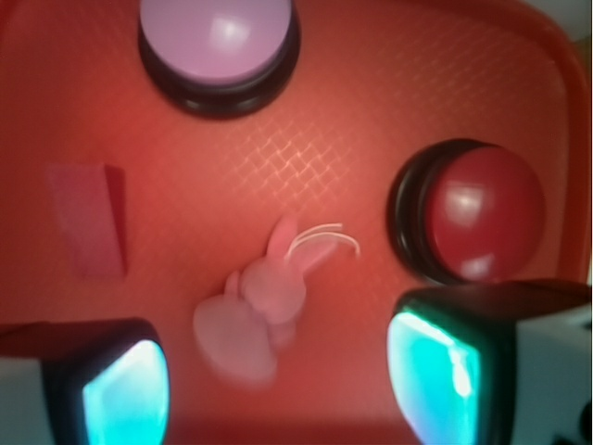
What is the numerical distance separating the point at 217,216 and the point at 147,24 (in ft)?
0.342

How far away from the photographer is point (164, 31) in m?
0.144

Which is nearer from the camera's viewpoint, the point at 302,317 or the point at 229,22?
the point at 229,22

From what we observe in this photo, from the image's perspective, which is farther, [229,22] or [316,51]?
[316,51]

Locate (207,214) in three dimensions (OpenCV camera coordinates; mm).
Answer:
(-43, -7, 177)

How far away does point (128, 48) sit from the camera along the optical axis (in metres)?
0.170

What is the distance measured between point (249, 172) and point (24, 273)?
14.4cm

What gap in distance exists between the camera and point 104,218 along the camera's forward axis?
0.531 ft

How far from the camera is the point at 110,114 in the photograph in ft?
0.557

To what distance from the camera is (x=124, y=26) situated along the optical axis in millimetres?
169

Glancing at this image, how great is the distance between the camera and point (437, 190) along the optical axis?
147 millimetres

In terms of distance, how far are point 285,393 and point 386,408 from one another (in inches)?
2.67

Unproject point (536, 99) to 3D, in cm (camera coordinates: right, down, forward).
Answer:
(18.1, -9.1, 20.0)

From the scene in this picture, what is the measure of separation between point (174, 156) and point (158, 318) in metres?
0.094

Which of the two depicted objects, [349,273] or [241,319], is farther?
[349,273]

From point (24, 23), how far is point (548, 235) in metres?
0.371

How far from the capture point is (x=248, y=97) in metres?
0.165

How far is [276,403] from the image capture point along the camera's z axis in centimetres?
18.3

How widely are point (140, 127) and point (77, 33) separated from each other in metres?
0.070

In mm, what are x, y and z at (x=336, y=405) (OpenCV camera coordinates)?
(35, 112, 188)

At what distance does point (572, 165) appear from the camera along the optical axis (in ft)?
0.641
